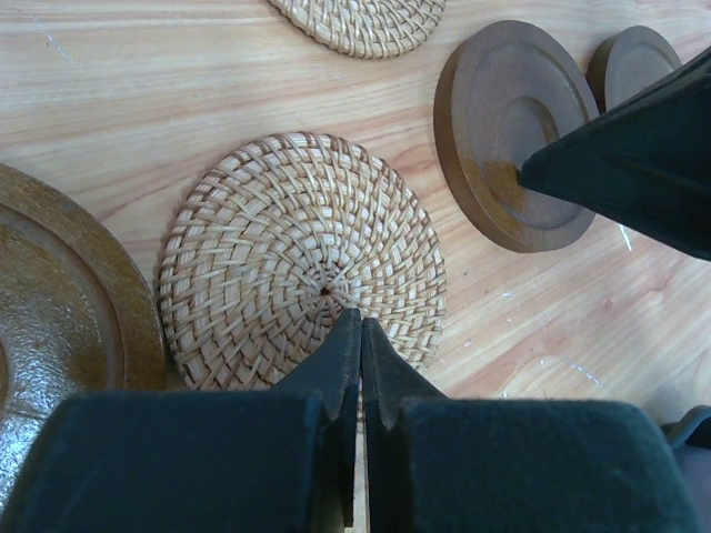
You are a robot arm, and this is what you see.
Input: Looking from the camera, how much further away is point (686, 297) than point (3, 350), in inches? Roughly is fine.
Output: Around 7 in, I think.
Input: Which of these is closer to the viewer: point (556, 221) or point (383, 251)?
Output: point (383, 251)
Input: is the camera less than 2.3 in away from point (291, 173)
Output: no
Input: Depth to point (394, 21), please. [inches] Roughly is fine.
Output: Its depth is about 7 in.
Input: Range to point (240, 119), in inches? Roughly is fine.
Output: Around 6 in.
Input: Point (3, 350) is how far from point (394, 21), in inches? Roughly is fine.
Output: 7 in or so.
